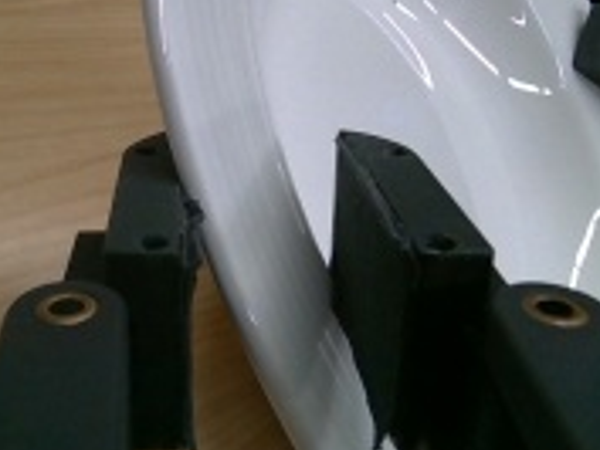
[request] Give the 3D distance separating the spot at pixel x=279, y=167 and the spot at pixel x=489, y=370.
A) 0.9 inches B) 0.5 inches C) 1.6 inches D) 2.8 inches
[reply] C
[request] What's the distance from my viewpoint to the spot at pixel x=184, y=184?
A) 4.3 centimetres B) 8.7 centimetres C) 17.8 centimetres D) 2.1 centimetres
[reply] B
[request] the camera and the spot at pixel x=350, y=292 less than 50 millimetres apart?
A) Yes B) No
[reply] B
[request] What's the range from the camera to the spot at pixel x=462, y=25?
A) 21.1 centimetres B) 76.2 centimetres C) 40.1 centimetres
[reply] A
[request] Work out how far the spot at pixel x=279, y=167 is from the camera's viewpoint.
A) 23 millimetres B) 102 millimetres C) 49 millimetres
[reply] B
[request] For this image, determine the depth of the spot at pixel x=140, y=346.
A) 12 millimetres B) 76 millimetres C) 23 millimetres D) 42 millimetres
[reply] B
